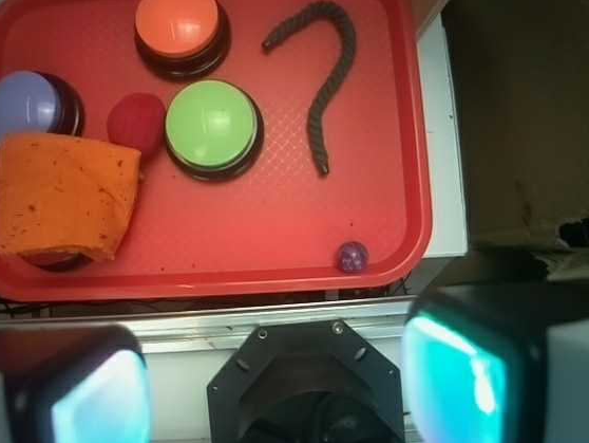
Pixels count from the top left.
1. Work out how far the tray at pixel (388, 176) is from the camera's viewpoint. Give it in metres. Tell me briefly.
Somewhere near 0.321 metres.
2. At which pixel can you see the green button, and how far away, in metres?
(211, 126), 0.282 metres
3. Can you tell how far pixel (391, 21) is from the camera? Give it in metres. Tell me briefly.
Close to 0.330 metres.
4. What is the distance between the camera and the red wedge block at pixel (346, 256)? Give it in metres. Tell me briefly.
I can't answer that: there isn't a red wedge block in the photo.
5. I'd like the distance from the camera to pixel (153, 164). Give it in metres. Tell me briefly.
I'd estimate 0.304 metres.
